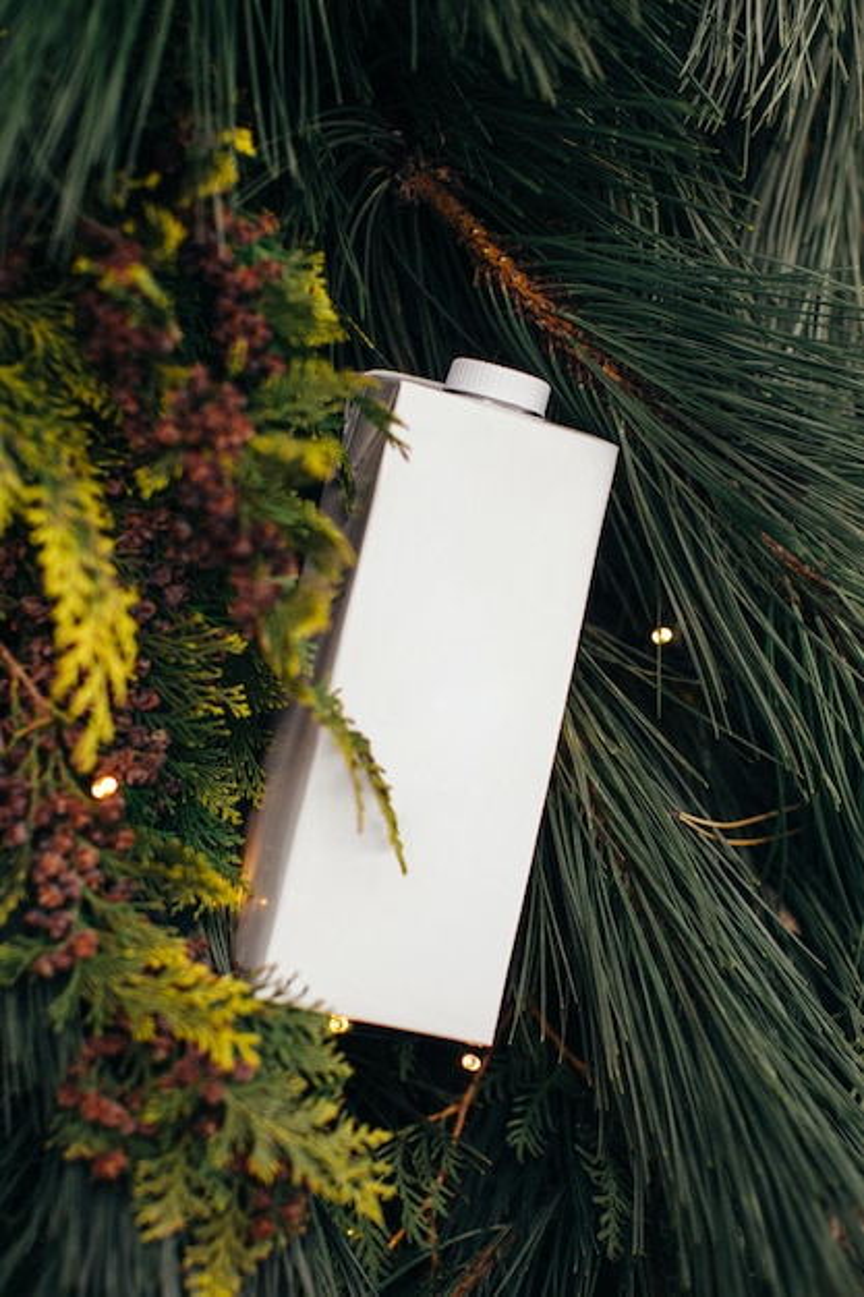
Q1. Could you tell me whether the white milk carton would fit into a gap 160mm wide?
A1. yes

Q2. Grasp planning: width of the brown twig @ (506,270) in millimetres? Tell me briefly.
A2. Best guess: 10mm.

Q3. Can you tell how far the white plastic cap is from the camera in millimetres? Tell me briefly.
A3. Looks like 588mm.

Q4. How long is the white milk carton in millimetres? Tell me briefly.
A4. About 201mm, I think.

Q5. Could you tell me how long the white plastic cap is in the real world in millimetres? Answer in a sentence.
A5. I make the white plastic cap about 31mm.

